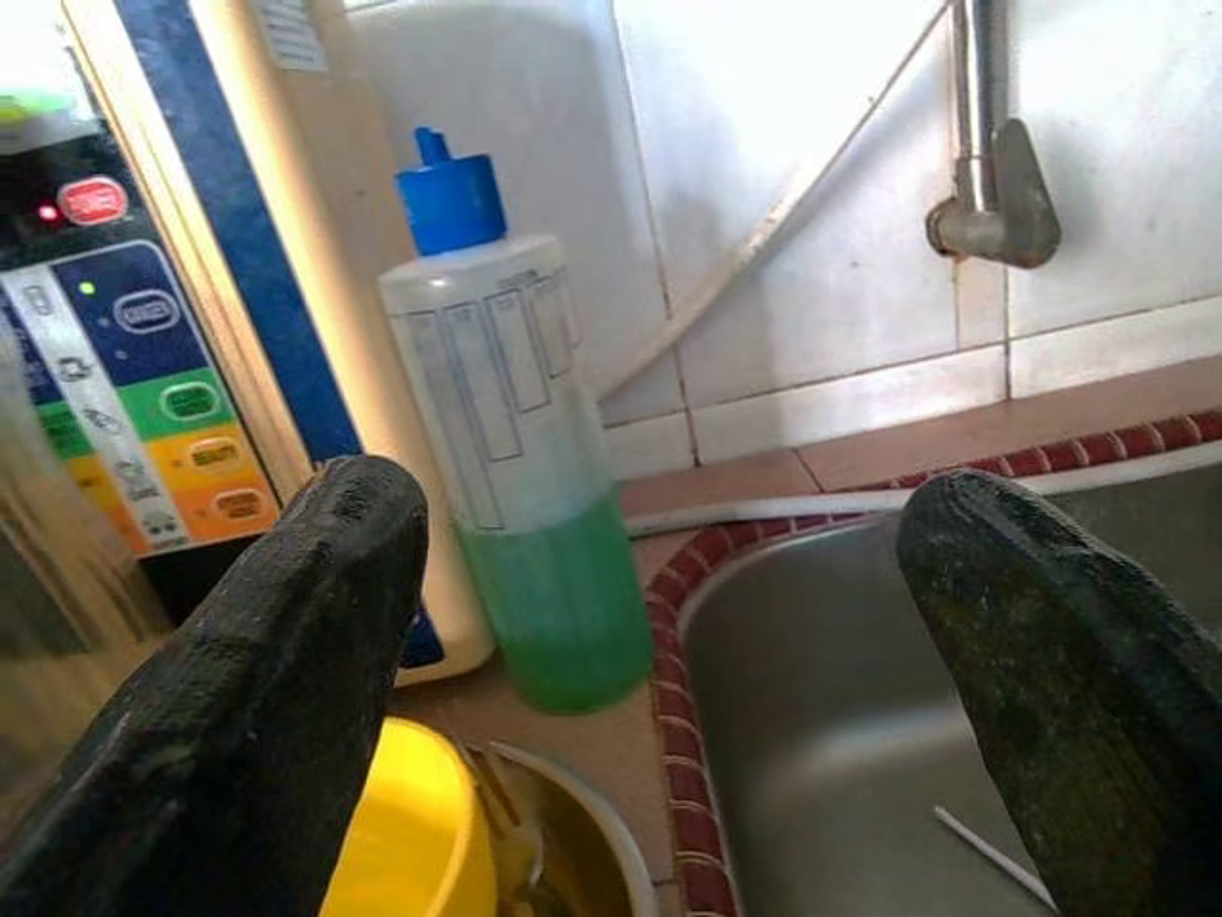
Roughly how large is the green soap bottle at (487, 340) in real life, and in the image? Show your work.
Actual span ≈ 21.0 cm
Edge pixels: (440, 135), (572, 710)
Apparent span = √((572 - 440)² + (710 - 135)²) = 590 px
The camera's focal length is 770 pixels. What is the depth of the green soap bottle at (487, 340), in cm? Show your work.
Distance from the camera = focal length · actual span / apparent span = 770 · 21.0 / 590 = 27.4 cm
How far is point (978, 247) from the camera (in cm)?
38.6
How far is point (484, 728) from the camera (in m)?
0.294
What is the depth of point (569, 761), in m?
0.276
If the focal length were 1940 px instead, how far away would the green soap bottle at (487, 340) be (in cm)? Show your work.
Distance from the camera = focal length · actual span / apparent span = 1940 · 21.0 / 590 = 69.1 cm
